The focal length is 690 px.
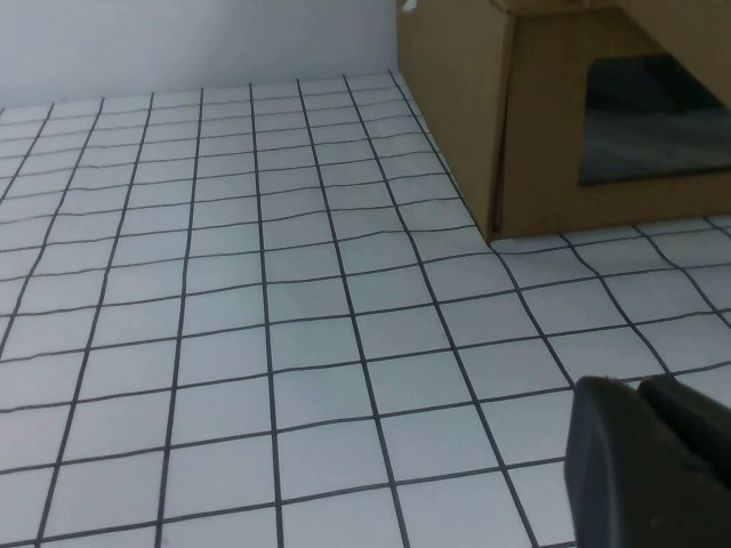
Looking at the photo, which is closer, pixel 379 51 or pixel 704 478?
pixel 704 478

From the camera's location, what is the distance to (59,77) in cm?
56.5

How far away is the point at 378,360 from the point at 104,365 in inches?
4.62

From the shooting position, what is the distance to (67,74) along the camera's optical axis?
1.852 ft

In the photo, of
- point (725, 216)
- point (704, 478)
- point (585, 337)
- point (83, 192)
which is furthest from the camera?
point (83, 192)

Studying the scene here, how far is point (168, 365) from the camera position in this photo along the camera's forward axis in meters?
0.296

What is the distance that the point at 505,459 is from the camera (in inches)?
9.63

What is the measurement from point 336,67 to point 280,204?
23.0 cm

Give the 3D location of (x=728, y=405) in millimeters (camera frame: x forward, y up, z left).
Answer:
(261, -46, -138)

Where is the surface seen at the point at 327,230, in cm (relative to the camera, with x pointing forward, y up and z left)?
(38.2, 2.9, 1.7)

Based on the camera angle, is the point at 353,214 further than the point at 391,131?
No

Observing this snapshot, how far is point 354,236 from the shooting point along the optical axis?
1.227 feet

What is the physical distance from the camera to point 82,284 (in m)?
0.350

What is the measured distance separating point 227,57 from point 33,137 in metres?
0.165

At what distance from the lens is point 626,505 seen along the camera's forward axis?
0.257 feet

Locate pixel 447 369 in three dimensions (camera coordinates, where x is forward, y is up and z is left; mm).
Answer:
(284, -36, -36)

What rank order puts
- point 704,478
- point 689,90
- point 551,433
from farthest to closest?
point 689,90
point 551,433
point 704,478

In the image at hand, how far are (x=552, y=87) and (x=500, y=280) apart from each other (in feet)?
0.298

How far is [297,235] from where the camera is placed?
379mm

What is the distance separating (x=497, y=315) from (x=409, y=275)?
0.167ft

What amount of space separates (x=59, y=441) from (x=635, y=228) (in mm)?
289

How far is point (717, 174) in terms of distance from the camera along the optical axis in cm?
35.3

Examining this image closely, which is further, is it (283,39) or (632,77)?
(283,39)
